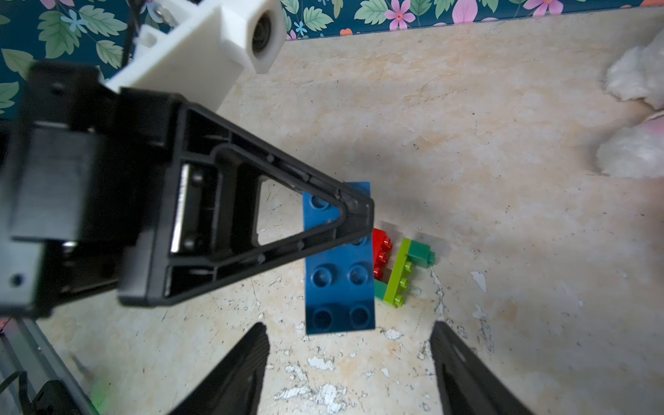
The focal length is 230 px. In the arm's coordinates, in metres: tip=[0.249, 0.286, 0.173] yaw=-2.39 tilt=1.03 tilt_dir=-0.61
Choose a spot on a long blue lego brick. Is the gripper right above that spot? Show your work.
Long blue lego brick: at (340, 283)
Where the gripper would land: (352, 336)
Gap right in the picture ≈ -0.004 m
Gap up in the picture ≈ 0.020 m
Picture right, in the arm's axes = (cos(yaw), sin(yaw)) = (cos(-2.39), sin(-2.39)) = (-0.731, -0.683)
Picture up, in the arm's axes = (-sin(yaw), cos(yaw)) = (0.683, -0.731)
Move = gap right · picture right + gap up · picture up = -0.004 · (-0.731, -0.683) + 0.020 · (0.683, -0.731) = (0.017, -0.012) m
Target = tip + move = (0.249, 0.286) + (0.017, -0.012) = (0.266, 0.274) m
Distance to move = √(0.017² + (-0.012)²) = 0.021 m
Lined up (within 0.02 m)? 0.021 ≥ 0.02, so no
